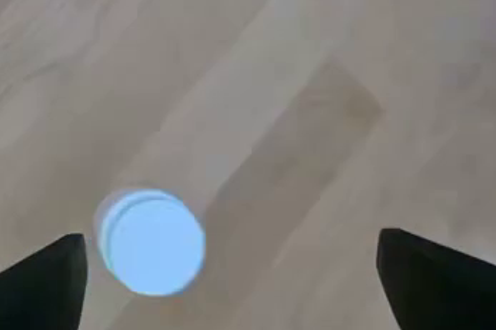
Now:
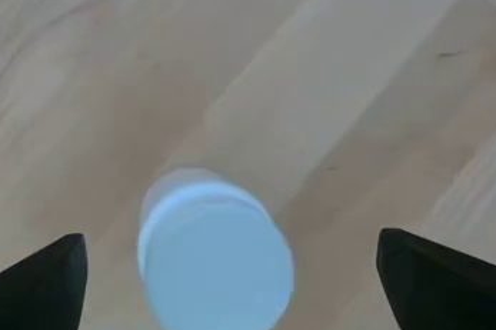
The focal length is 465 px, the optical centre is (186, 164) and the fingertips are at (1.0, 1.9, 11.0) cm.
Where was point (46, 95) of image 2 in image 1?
[21, 131]
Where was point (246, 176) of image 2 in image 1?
[175, 188]
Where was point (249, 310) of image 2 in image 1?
[177, 268]
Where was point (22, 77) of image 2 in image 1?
[2, 118]
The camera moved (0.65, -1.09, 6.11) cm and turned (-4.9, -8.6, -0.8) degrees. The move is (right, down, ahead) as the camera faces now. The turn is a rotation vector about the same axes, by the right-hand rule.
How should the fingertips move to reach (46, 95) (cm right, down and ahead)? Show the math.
Same point in image 1: (21, 131)
Lens distortion: small
Without the rotation = (21, 131) rotated by (4.9, 8.6, 0.8) degrees = (96, 91)
Disparity in x = 96 - 46 = 50 px
Pixels from centre = 96 - 186 = -90 px
Depth = (focal length * move right - pixels from centre * move ahead) / disparity = (465 * 0.65 - (-90) * 6.11) / 50 = (302.25 - (-549.9)) / 50 = 852.15 / 50 = 17.0 cm
Right of the camera = (x - centre x) * depth / focal length = (46 - 186) * 17.0 / 465 = -5.1 cm
Down from the camera = (y - centre y) * depth / focal length = (95 - 164) * 17.0 / 465 = -2.5 cm
Offset = (right, down, depth) - fingertips = (-5.1, -2.5, 17.0) - (1.0, 1.9, 11.0) = (-6.1, -4.4, 6.0) cm
Between the fingers? no
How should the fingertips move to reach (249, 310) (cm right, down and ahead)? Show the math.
Same point in image 1: (177, 268)
Lens distortion: small
Without the rotation = (177, 268) rotated by (4.9, 8.6, 0.8) degrees = (246, 228)
Disparity in y = 228 - 310 = -82 px
Pixels from centre = 228 - 164 = 64 px
Depth = (focal length * move down - pixels from centre * move ahead) / disparity = (465 * (-1.09) - 64 * 6.11) / (-82) = (-506.85 - 391.04) / (-82) = -897.89 / (-82) = 10.9 cm
Right of the camera = (x - centre x) * depth / focal length = (249 - 186) * 10.9 / 465 = 1.5 cm
Down from the camera = (y - centre y) * depth / focal length = (310 - 164) * 10.9 / 465 = 3.4 cm
Offset = (right, down, depth) - fingertips = (1.5, 3.4, 10.9) - (1.0, 1.9, 11.0) = (0.5, 1.5, -0.1) cm
Between the fingers? maybe
